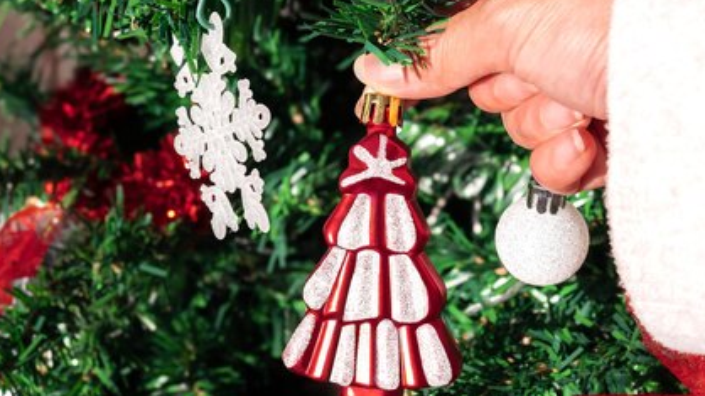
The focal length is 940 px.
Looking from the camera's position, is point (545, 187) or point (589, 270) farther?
point (589, 270)

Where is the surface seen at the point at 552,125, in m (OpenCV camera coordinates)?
(0.09, -0.03, 0.45)

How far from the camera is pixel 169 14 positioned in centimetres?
46

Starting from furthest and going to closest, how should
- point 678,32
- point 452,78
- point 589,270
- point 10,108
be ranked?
point 10,108 → point 589,270 → point 452,78 → point 678,32

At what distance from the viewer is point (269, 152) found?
2.16 feet

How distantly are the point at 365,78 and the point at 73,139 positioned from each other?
1.20 feet

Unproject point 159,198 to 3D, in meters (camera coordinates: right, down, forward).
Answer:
(-0.13, 0.00, 0.66)

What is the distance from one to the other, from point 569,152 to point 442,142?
0.22 metres

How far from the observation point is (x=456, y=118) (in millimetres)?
650

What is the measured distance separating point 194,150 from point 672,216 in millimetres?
221

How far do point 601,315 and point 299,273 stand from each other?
23cm

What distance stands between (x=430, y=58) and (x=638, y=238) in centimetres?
12

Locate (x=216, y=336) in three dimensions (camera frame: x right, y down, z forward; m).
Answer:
(-0.10, 0.10, 0.69)

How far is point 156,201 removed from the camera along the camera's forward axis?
66cm

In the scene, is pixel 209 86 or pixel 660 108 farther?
pixel 209 86

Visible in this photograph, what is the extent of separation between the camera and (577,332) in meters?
0.54

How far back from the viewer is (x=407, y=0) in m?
0.41

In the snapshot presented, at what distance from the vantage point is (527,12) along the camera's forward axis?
15.4 inches

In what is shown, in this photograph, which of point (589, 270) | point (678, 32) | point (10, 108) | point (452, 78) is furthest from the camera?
point (10, 108)

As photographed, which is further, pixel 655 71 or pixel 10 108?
pixel 10 108

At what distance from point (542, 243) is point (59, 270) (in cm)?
35

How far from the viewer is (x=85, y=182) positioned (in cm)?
71

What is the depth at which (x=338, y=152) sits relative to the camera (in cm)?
65
